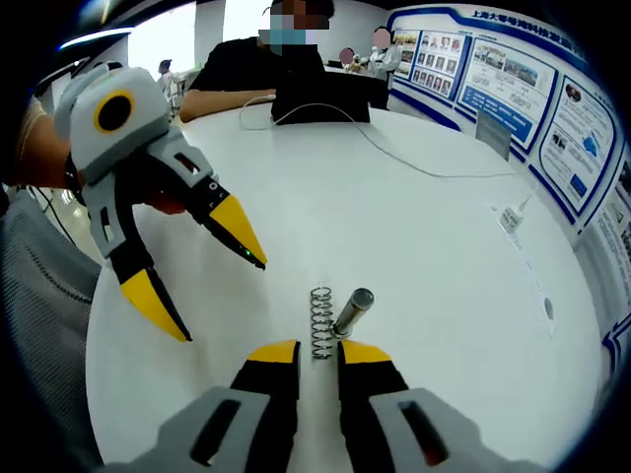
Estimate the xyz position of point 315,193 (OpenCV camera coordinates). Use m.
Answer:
(-0.004, -0.057, 0.234)

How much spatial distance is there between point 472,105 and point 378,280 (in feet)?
8.88

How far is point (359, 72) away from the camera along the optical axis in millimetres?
1741

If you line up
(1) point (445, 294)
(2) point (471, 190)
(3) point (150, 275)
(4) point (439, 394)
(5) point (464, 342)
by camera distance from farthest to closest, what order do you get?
(2) point (471, 190) > (1) point (445, 294) > (5) point (464, 342) > (4) point (439, 394) > (3) point (150, 275)

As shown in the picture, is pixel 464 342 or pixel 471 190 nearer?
pixel 464 342

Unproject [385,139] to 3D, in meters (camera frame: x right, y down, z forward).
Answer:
(0.138, -0.215, 0.377)

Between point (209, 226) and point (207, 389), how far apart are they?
11.3 centimetres

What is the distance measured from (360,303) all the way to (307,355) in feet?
0.21

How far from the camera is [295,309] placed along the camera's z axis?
0.487 feet

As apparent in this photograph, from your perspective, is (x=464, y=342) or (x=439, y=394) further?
(x=464, y=342)

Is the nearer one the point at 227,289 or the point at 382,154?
the point at 227,289

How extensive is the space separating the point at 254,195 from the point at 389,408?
226 millimetres

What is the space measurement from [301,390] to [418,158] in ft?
1.32

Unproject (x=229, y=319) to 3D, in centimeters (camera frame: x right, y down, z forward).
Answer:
(-6.7, 5.7, 13.6)

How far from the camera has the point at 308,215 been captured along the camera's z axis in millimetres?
211

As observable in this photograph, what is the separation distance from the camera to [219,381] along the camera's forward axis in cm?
10.6

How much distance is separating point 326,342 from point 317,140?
1.038 feet

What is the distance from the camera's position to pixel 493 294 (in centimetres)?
17.0

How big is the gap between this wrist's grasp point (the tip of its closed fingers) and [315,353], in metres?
0.01

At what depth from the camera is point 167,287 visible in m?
0.14

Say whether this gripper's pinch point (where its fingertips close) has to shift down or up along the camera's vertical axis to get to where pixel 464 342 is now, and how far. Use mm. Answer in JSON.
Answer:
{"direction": "down", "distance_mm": 27}

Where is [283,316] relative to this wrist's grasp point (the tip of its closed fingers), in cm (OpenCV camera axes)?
(-3.0, -0.8, 1.9)

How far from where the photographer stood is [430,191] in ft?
0.89

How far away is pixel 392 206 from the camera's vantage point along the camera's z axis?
0.773ft

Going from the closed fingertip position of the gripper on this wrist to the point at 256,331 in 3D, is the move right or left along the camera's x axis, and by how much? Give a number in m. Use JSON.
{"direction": "left", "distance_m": 0.049}

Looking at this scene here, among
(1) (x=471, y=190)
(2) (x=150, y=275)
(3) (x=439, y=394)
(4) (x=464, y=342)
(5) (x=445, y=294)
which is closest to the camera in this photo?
(2) (x=150, y=275)

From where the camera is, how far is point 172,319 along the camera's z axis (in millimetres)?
84
